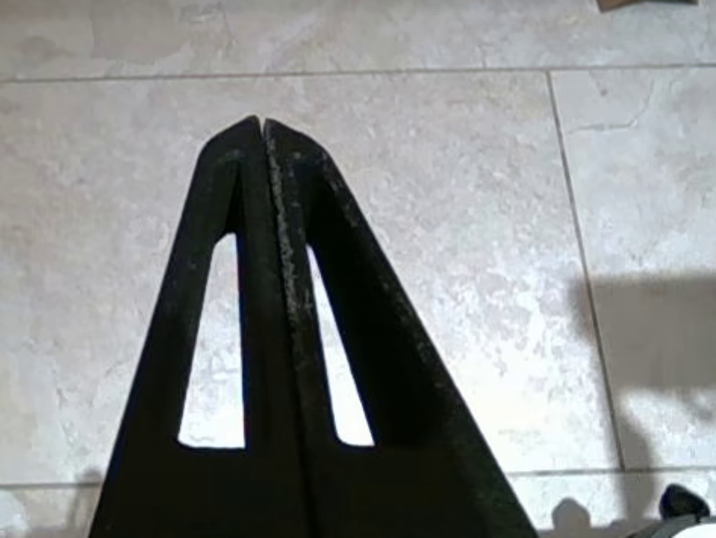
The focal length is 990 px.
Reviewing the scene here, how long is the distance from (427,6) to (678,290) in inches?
12.13

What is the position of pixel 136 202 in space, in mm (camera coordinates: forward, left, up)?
(768, 177, 53)

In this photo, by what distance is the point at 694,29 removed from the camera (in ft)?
2.96

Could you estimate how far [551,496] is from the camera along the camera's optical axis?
29.59 inches

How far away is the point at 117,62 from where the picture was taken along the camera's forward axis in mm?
804

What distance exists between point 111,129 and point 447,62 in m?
0.29

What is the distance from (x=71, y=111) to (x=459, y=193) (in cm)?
32.2

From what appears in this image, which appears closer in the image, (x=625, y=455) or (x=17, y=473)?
(x=17, y=473)

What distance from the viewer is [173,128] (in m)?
0.80

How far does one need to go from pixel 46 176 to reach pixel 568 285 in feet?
1.37

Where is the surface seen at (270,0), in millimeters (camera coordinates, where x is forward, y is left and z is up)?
(847, 78, 234)

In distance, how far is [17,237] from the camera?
74.3 centimetres

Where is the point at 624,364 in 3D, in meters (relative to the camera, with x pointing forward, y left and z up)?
(0.792, -0.192, -0.069)

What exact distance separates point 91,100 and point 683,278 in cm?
49.0

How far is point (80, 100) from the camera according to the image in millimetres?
788

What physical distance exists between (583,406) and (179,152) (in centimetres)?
36.5

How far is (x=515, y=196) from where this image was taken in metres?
0.82

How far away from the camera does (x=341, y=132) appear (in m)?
0.83

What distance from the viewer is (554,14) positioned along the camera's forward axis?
88.6cm
